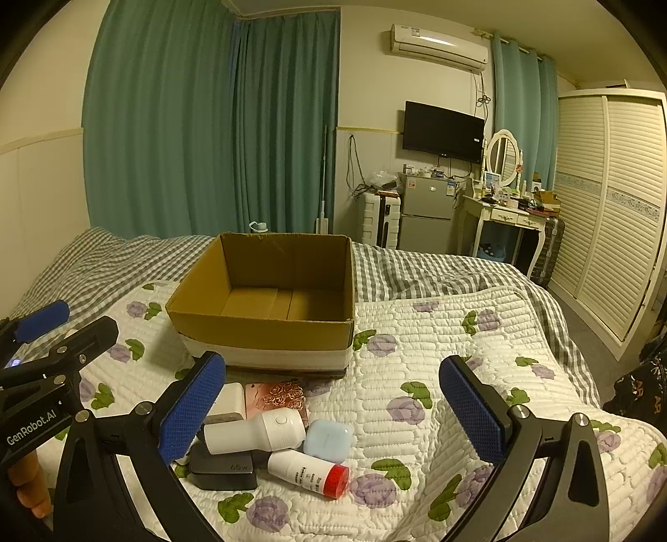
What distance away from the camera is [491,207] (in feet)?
5.305

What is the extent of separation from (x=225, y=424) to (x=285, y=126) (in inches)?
91.47

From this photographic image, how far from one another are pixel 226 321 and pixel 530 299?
49.6cm

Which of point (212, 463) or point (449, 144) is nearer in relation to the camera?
point (212, 463)

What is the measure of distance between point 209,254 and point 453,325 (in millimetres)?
406

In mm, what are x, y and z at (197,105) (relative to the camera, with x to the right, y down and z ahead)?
(-944, -1215, 1295)

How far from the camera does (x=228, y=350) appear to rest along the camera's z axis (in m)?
0.278

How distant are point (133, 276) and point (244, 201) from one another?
1992mm

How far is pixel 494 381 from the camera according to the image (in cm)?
24.1

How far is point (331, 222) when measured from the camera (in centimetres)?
230.1

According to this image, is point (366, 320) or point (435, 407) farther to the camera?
point (366, 320)

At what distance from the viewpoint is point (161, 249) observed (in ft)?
1.909

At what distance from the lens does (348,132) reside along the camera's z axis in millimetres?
1928

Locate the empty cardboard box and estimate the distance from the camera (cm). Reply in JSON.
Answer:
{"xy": [267, 325], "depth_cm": 25.4}

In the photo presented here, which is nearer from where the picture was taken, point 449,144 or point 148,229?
point 148,229

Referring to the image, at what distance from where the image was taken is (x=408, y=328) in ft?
1.277

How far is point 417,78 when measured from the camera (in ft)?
5.312

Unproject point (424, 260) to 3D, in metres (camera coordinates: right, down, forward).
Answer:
(0.226, -0.049, 0.614)
